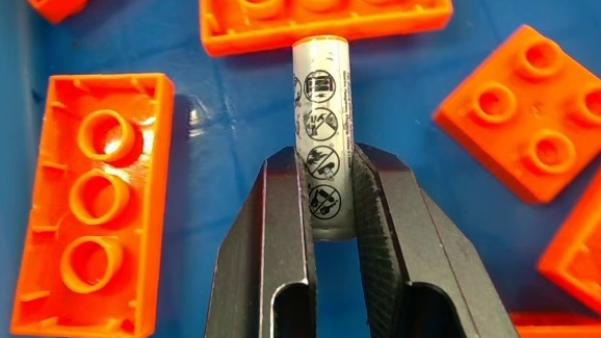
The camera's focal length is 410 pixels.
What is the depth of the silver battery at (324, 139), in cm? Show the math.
True size ≈ 4.9 cm
Opposite edges: (319, 36), (329, 239)
Size in the image = sqrt((329 - 319)^2 + (239 - 36)^2) = 203 px
Distance = focal length * true size / size in the image = 410 * 4.9 / 203 = 9.9 cm
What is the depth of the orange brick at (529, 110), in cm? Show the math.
True size ≈ 3.3 cm
Opposite edges: (480, 65), (586, 164)
Size in the image = sqrt((586 - 480)^2 + (164 - 65)^2) = 145 px
Distance = focal length * true size / size in the image = 410 * 3.3 / 145 = 9.3 cm
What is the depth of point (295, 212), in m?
0.071
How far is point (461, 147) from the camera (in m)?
0.109
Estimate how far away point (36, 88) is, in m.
0.122
